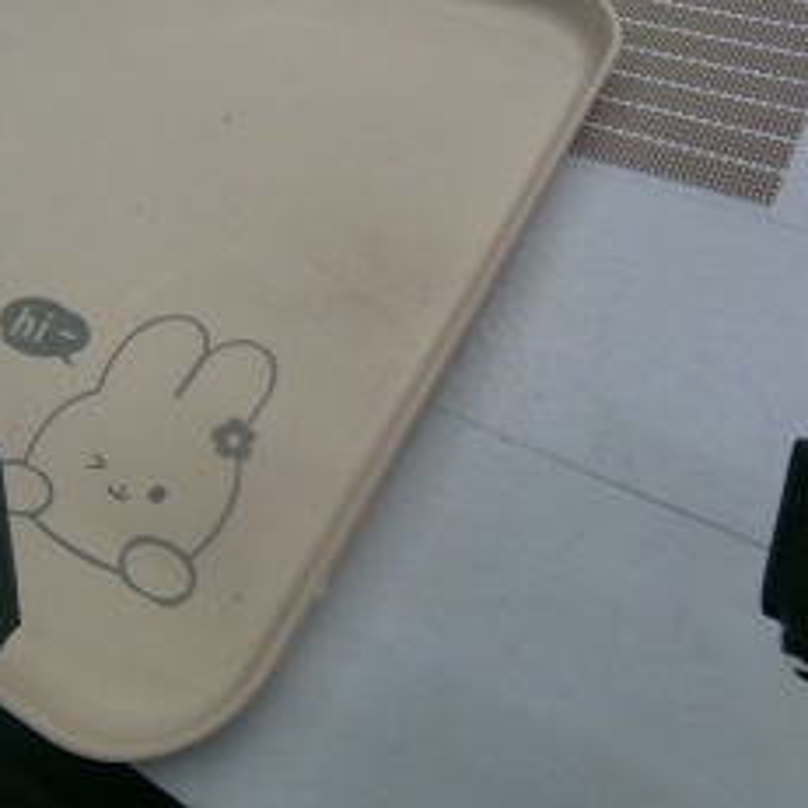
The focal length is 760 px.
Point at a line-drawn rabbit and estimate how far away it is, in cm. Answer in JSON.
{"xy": [124, 477], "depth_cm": 19.7}
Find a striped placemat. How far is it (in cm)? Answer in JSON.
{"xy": [697, 120], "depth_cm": 22.7}
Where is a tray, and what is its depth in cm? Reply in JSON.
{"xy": [103, 236], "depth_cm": 23.8}
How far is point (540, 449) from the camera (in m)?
0.19
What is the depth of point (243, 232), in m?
0.23
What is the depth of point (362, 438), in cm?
19.2
